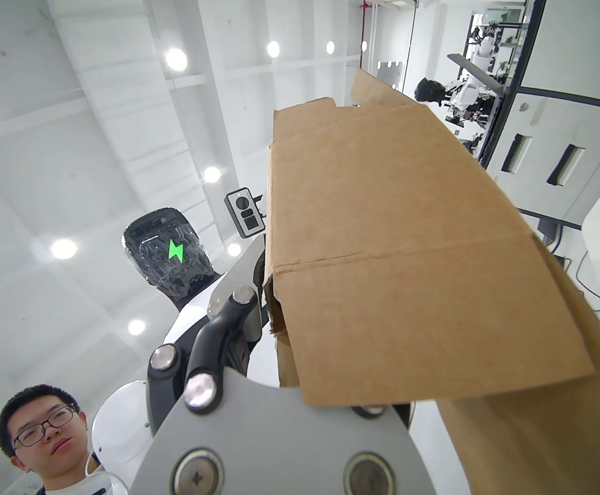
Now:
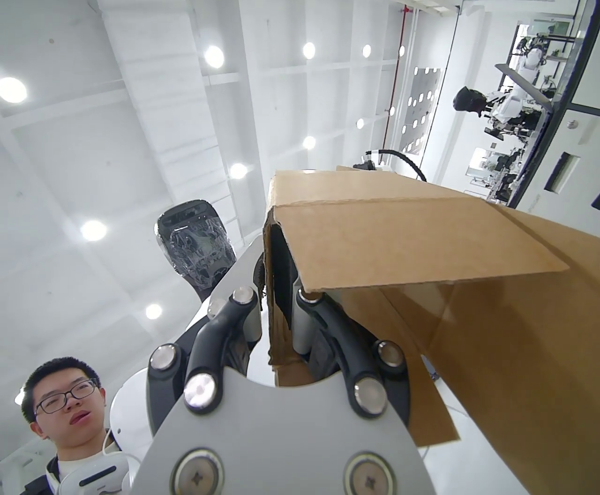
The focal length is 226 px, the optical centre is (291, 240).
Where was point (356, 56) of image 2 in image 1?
[320, 52]
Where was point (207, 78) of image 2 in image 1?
[171, 82]
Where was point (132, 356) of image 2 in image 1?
[118, 375]
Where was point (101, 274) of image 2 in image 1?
[76, 294]
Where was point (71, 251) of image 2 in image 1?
[40, 272]
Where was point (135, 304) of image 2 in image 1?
[116, 321]
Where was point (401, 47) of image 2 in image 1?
[363, 42]
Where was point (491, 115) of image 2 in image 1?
[450, 103]
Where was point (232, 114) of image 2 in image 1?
[200, 116]
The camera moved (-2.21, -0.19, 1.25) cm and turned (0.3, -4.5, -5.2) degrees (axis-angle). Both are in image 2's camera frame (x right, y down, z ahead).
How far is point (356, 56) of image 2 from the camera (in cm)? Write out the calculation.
In image 1: (320, 52)
Lens distortion: too large to triangulate
Depth ≈ 539.0 cm
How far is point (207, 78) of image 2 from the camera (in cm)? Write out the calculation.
In image 1: (171, 82)
Lens distortion: too large to triangulate
Depth ≈ 337.2 cm
